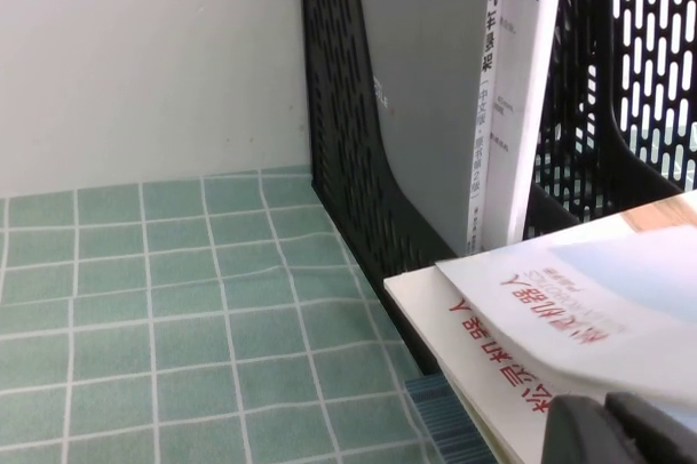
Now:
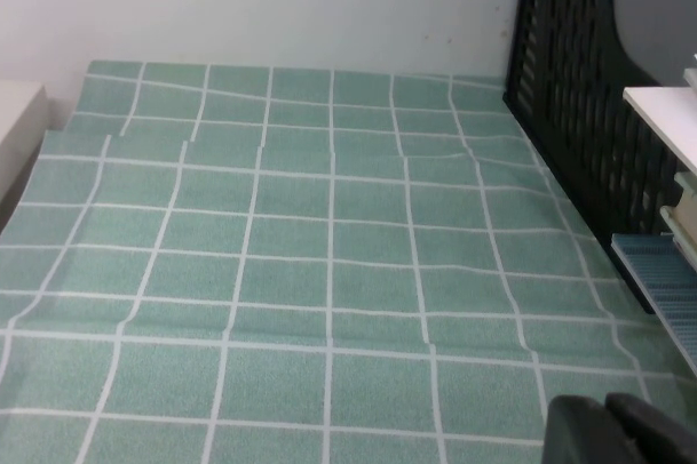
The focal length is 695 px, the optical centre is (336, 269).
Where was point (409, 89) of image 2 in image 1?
[220, 192]
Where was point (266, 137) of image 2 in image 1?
[78, 279]
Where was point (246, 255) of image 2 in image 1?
[69, 438]
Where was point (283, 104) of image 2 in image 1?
[93, 230]
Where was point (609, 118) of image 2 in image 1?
[395, 238]
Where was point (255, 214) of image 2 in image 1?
[74, 382]
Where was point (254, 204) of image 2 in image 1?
[72, 369]
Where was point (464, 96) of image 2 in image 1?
[274, 189]
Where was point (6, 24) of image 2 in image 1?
out of view
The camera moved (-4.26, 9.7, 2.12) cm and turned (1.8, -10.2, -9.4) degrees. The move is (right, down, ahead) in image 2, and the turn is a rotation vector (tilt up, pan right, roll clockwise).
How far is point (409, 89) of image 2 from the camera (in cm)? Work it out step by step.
Same point in image 1: (220, 192)
Lens distortion: small
Corrected for the turn = (220, 192) rotated by (-1.8, 10.2, 9.4) degrees = (357, 207)
Parallax in y = 207 - 89 = 118 px
Pixels from centre = 207 - 269 = -62 px
Depth = (focal length * move down - pixels from centre * move ahead) / parallax = (695 * 9.7 - (-62) * 2.12) / 118 = (6741.5 - (-131.44)) / 118 = 6872.94 / 118 = 58.2 cm
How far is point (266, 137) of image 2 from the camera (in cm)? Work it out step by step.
Same point in image 1: (78, 279)
Lens distortion: small
Corrected for the turn = (78, 279) rotated by (-1.8, 10.2, 9.4) degrees = (211, 269)
Parallax in y = 269 - 137 = 132 px
Pixels from centre = 269 - 269 = 0 px
Depth = (focal length * move down - pixels from centre * move ahead) / parallax = (695 * 9.7 - 0 * 2.12) / 132 = (6741.5 - 0) / 132 = 6741.5 / 132 = 51.1 cm
